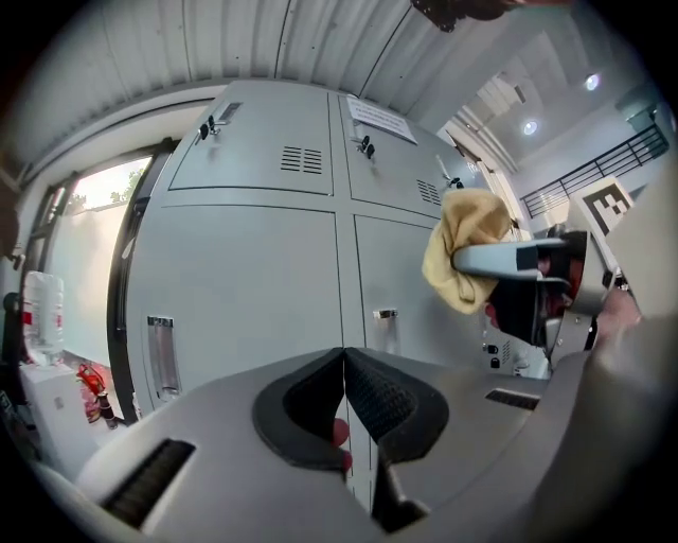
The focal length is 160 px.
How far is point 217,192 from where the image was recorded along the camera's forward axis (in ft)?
0.587

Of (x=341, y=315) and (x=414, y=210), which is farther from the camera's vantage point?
(x=414, y=210)

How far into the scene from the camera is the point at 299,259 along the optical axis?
198 millimetres

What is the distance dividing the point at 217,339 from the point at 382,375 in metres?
0.178

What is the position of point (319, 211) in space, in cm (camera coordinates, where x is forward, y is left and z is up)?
(22.3, 3.0, 8.6)

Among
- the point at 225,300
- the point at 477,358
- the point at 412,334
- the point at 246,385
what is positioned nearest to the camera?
the point at 246,385

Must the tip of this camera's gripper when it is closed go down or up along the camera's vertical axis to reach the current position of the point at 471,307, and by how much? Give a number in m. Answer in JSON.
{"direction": "up", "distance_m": 0.019}

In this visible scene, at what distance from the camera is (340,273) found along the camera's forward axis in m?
0.212

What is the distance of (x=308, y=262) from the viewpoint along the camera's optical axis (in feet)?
0.659

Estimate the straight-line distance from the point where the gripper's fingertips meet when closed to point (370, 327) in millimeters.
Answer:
106

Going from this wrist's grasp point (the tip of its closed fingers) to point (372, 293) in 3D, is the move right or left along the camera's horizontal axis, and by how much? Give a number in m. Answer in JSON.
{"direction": "right", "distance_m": 0.037}

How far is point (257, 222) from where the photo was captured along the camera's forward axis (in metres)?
0.190

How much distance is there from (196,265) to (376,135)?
0.457 metres

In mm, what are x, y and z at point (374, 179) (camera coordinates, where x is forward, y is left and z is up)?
(276, -65, 173)

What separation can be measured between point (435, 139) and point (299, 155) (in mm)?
587

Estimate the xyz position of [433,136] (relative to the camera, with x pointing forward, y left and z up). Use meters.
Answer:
(0.464, -0.368, 0.532)

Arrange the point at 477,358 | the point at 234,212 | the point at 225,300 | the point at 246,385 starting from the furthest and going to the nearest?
the point at 477,358 → the point at 234,212 → the point at 225,300 → the point at 246,385

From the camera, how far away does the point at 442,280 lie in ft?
0.463

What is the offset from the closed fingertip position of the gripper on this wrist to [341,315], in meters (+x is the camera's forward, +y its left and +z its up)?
(0.089, 0.006, -0.003)

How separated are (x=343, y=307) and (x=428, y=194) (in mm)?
326

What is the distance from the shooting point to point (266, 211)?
197mm

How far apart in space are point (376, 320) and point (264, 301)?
0.484 ft

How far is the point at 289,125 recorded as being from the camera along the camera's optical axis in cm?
24.6

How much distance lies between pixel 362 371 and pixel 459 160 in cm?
80.7

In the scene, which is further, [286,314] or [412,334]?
[412,334]

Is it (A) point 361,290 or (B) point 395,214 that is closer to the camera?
(A) point 361,290

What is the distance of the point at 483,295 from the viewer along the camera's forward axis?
121 mm
